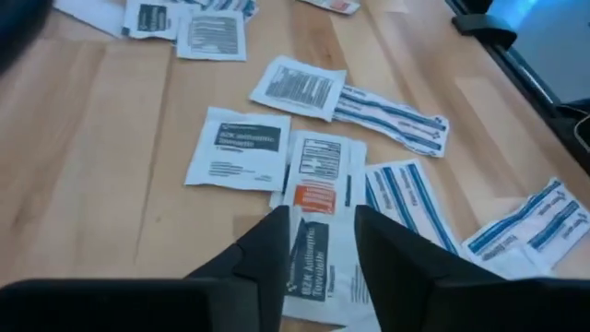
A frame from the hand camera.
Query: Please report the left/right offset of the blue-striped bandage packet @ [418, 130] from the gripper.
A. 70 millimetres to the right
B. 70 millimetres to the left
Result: A
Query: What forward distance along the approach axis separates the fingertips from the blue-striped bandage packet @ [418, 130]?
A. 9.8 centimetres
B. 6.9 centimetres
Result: A
